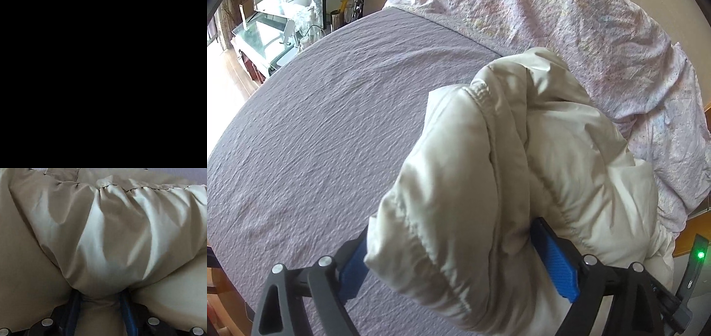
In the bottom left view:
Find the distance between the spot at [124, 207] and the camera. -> Looks like 0.095 meters.
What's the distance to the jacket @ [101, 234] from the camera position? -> The camera is 0.086 meters from the jacket @ [101, 234].
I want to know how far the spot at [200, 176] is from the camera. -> Estimated at 0.209 meters.
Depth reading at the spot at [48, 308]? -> Depth: 0.090 meters.
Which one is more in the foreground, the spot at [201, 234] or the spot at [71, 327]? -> The spot at [71, 327], it seems.
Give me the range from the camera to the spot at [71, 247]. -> It's 0.093 meters away.
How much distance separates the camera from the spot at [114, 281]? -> Roughly 0.092 meters.
